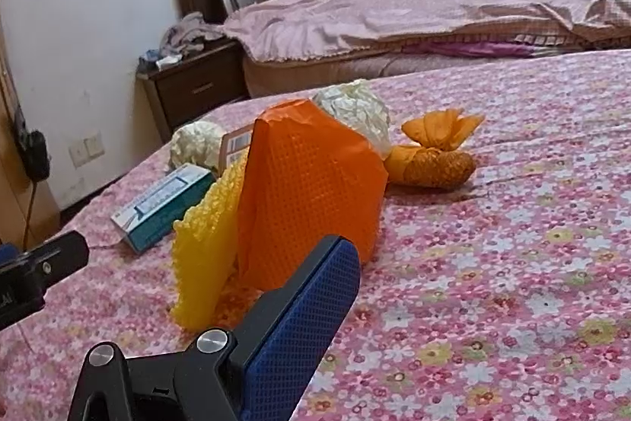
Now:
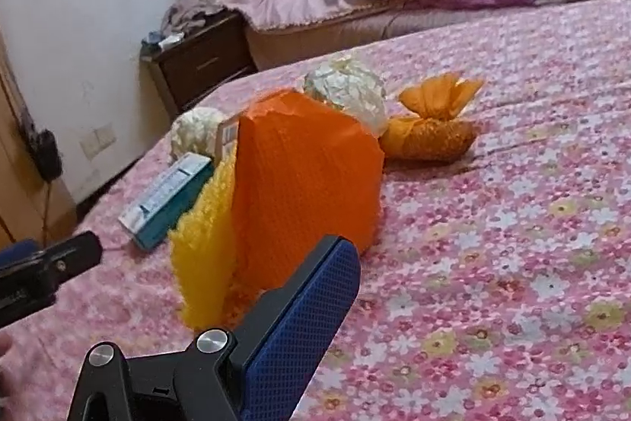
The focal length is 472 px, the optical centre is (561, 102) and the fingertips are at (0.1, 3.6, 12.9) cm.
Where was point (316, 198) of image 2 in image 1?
[321, 206]
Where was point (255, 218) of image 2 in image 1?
[260, 219]
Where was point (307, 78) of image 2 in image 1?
[316, 98]
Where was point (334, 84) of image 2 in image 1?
[342, 106]
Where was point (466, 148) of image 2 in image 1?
[465, 177]
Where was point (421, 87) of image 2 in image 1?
[423, 119]
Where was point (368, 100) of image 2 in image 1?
[374, 124]
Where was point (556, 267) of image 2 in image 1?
[551, 287]
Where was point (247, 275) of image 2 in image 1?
[244, 278]
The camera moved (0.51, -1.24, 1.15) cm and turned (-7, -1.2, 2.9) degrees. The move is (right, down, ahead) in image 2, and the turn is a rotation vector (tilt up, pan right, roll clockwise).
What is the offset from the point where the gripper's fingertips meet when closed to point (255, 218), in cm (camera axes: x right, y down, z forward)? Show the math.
In image 1: (260, 219)
Lens distortion: large, but it has little effect on this depth
Corrected for the turn = (260, 219) rotated by (7, 1.2, -2.9) degrees = (285, 172)
Shift in y = 172 - 218 = -46 px
Pixels from centre = 172 - 102 = 70 px
Depth = (focal length * move down - pixels from centre * move ahead) / shift = (472 * (-1.24) - 70 * 1.15) / (-46) = (-585.28 - 80.5) / (-46) = -665.78 / (-46) = 14.5 cm
Right of the camera ≈ -11.4 cm
Down from the camera ≈ 4.3 cm
Offset = (right, down, depth) - fingertips = (-11.4, 4.3, 14.5) - (0.1, 3.6, 12.9) = (-11.5, 0.7, 1.6) cm
Between the fingers? no
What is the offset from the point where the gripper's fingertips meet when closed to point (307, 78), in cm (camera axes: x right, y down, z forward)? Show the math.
In image 1: (316, 98)
Lens distortion: too large to triangulate
Estimated depth ≈ 25.0 cm
Right of the camera ≈ -15.0 cm
Down from the camera ≈ -1.4 cm
Offset = (right, down, depth) - fingertips = (-15.0, -1.4, 25.0) - (0.1, 3.6, 12.9) = (-15.1, -5.0, 12.1) cm
Between the fingers? no
